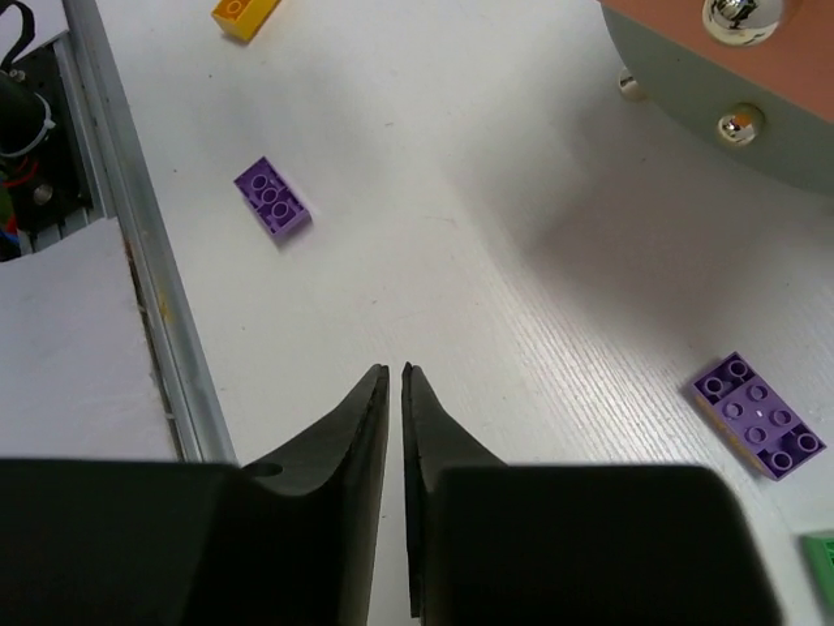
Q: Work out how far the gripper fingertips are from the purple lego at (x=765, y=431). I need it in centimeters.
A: 22.7
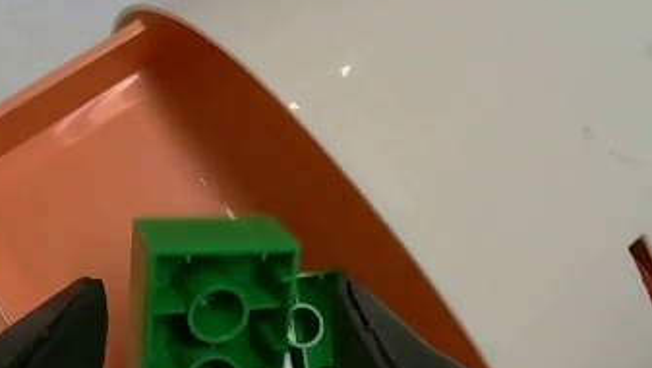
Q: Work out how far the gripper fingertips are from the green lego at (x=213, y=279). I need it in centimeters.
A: 1.2
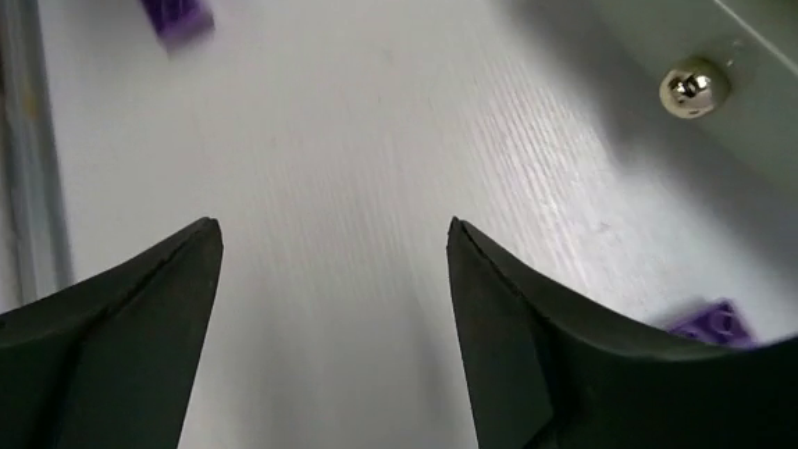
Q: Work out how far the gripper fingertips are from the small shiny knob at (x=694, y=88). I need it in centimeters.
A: 14.5
